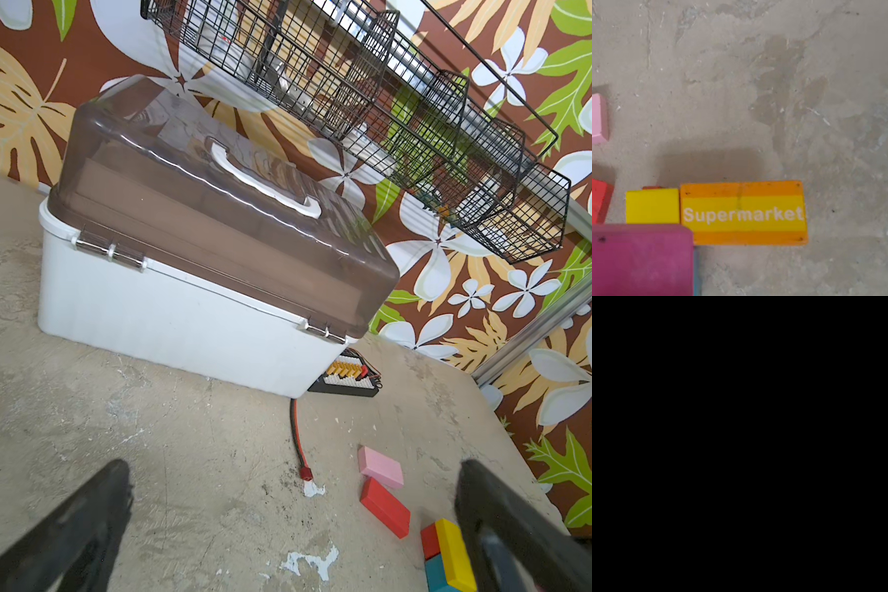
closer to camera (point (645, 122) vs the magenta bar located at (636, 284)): the magenta bar located at (636, 284)
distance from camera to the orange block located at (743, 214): 181 millimetres
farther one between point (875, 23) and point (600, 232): point (875, 23)
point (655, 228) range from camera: 89 millimetres
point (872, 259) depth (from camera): 223 millimetres
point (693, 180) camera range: 227 millimetres
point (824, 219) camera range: 226 millimetres
